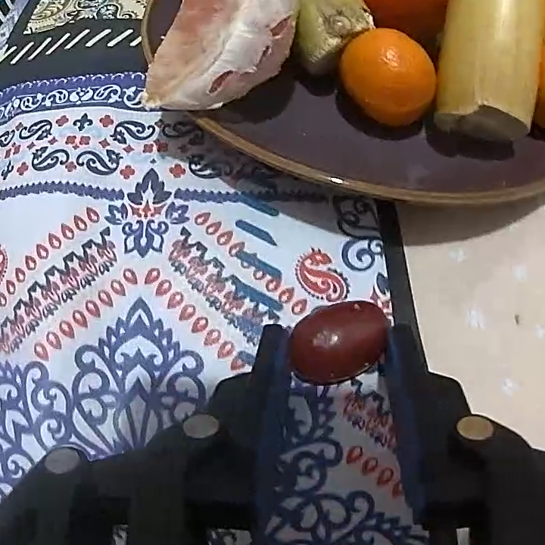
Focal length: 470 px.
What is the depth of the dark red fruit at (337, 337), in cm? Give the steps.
Actual span: about 2.0 cm
Edge pixels: (328, 305), (349, 379)
Span in the image = sqrt((349 - 328)^2 + (379 - 305)^2) = 77 px
Depth = focal length * actual span / span in the image = 470 * 2.0 / 77 = 12.2 cm
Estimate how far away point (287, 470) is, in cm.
10.6
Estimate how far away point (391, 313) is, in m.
0.135
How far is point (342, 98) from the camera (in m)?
0.164
